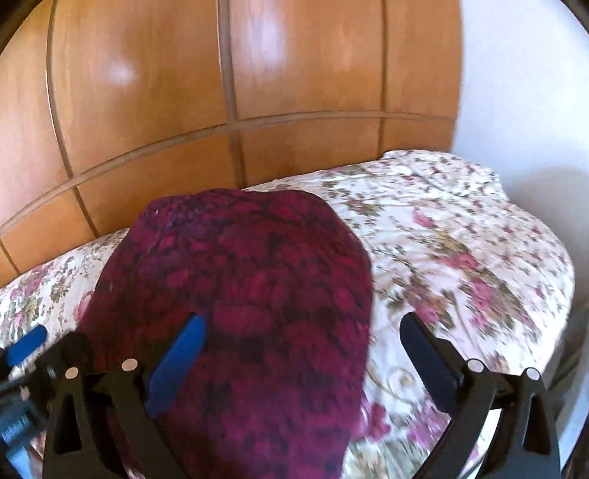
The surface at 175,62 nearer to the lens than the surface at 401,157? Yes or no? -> yes
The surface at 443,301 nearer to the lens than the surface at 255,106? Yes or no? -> yes
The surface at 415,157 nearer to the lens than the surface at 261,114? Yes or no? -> no
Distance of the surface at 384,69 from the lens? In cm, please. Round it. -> 50 centimetres from the camera.
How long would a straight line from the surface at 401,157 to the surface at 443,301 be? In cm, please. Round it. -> ~45 centimetres
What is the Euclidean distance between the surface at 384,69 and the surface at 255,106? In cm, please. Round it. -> They're about 37 centimetres apart.
